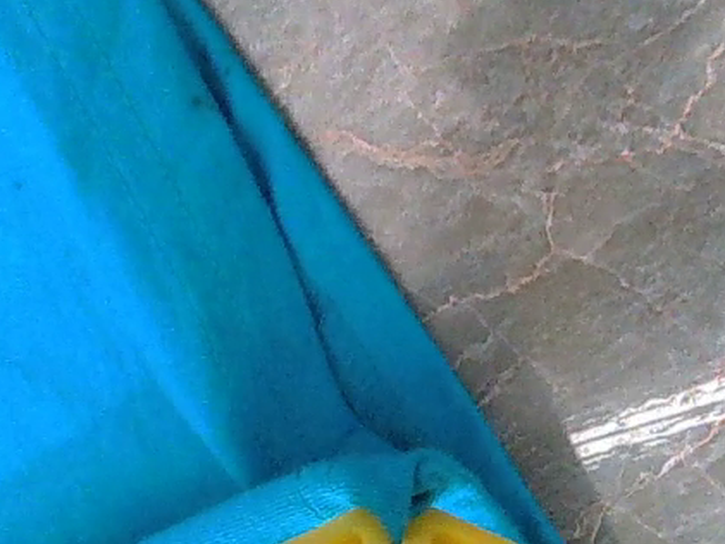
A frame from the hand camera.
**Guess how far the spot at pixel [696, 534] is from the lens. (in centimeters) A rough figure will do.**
Approximately 12 cm.

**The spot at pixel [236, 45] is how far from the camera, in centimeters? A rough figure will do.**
About 11 cm.

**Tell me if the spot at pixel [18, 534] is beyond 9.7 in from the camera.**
No

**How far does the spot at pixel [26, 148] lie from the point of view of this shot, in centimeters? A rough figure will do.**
12 cm or so.

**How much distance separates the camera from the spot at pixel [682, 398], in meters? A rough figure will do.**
That's 0.11 m.

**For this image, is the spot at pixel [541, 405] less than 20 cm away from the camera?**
Yes

